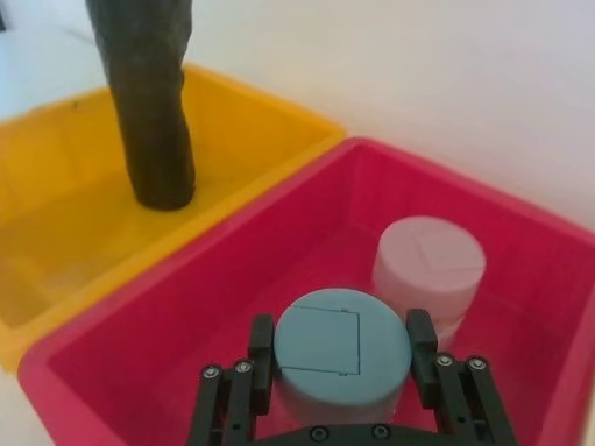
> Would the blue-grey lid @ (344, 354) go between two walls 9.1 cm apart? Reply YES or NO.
YES
